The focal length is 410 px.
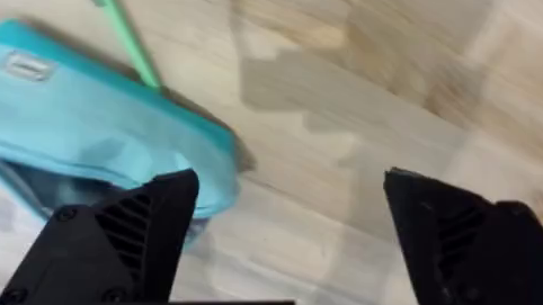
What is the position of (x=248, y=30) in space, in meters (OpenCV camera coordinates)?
(-0.018, -0.097, 0.329)

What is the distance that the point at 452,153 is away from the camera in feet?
1.173

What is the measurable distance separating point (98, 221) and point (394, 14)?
10.08 inches

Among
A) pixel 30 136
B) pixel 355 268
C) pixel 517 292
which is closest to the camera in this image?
pixel 517 292

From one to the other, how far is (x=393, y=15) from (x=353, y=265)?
25.0 centimetres

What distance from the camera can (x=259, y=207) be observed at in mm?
405

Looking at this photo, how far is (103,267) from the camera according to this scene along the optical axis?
139 mm

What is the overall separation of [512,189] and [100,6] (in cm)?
38.7

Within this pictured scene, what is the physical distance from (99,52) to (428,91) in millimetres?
275

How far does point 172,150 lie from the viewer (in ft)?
1.047

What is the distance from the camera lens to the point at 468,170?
1.192 ft

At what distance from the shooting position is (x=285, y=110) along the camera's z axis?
35.6cm

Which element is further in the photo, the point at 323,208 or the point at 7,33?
the point at 323,208

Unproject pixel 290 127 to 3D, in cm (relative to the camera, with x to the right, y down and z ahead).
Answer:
(1.7, -2.2, 36.3)

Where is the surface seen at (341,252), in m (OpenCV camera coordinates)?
(0.072, 0.103, 0.420)

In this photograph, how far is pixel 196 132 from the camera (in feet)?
1.100

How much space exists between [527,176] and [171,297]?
15.38 inches

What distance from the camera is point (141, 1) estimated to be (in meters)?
0.328

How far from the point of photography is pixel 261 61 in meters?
0.339

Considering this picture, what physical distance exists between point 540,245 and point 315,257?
332mm

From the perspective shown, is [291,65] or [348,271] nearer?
[291,65]

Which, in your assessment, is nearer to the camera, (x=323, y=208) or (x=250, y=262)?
(x=323, y=208)

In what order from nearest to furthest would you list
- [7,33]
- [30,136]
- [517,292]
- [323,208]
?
[517,292] → [30,136] → [7,33] → [323,208]
